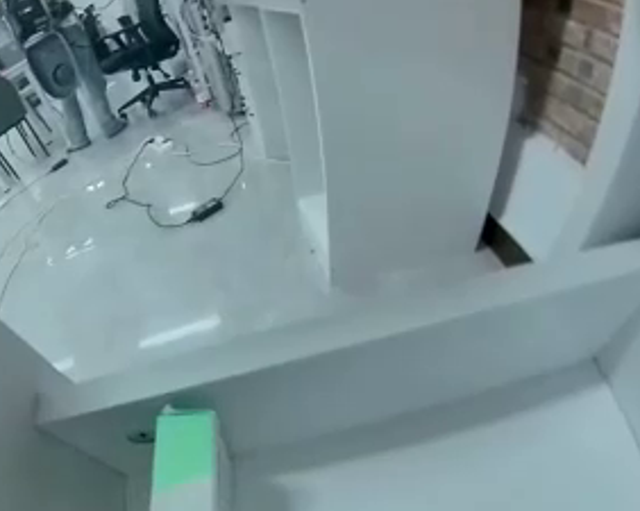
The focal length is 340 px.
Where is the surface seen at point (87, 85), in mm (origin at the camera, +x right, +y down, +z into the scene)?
(-1477, -1334, 2110)

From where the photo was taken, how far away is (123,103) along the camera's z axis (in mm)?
2612

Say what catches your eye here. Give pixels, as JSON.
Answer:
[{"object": "drawer", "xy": [457, 473]}]

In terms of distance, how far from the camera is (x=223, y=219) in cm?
138.8

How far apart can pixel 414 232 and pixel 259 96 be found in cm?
87.0

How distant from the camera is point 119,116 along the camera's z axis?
2503 mm

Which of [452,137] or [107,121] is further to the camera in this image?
[107,121]

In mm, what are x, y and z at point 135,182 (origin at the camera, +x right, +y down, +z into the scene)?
(-940, -443, 1725)

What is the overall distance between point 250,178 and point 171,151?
67.7cm

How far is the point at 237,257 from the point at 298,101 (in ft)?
1.746

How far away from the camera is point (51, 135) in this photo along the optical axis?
8.391ft

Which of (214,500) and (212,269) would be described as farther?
(212,269)

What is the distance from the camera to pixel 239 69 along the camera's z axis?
1.414m

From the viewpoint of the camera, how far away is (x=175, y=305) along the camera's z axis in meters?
1.062

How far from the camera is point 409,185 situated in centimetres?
90.3

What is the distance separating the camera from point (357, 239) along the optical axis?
0.961 metres

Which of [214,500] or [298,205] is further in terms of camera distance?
[298,205]

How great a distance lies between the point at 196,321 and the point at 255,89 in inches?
38.37
